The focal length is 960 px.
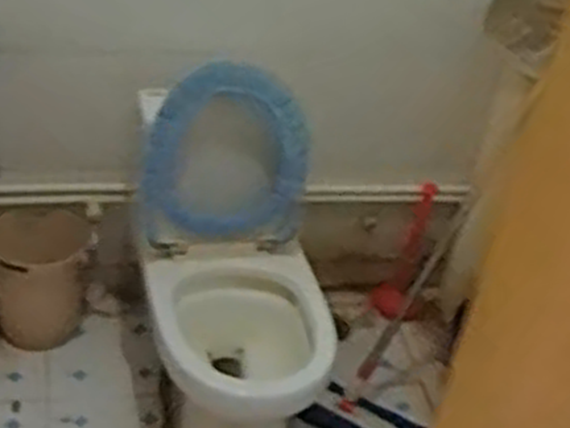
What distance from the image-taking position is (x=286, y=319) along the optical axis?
79.10 inches

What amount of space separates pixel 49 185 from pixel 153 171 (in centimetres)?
39.1

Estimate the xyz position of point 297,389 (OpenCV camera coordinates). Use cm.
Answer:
(2.3, 32.9, 179.6)

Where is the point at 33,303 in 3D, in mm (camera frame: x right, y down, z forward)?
(-580, 206, 2179)

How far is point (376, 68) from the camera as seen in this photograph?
7.183ft

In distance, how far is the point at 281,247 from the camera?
80.02 inches

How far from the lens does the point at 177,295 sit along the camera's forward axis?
1984mm

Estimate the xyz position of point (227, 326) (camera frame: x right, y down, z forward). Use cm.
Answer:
(-12.1, 23.7, 199.8)

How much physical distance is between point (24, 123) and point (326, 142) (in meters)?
0.700

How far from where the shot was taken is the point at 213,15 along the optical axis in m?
2.111

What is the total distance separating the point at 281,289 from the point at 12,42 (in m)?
0.793

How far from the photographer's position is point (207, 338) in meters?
1.990

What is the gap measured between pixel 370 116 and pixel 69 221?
29.52 inches

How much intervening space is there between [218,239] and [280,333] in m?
0.237

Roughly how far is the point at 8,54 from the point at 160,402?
2.754 ft

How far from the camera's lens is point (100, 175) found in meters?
2.219

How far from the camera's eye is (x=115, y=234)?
7.549ft

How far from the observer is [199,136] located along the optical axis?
188.5 cm
